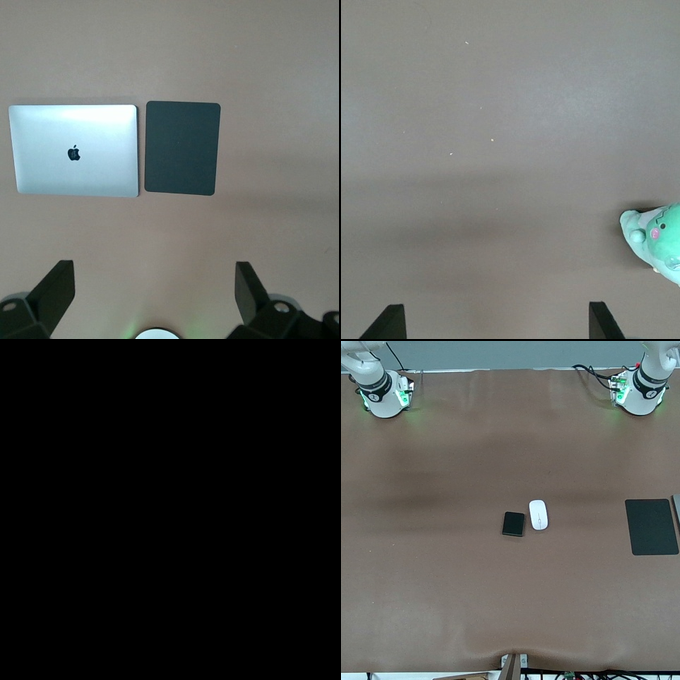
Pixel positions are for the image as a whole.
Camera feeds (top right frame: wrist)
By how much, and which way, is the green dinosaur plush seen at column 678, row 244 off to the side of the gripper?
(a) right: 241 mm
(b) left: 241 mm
(a) right: 241 mm

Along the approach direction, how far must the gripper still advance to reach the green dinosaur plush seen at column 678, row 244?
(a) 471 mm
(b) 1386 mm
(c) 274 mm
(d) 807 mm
(c) 274 mm

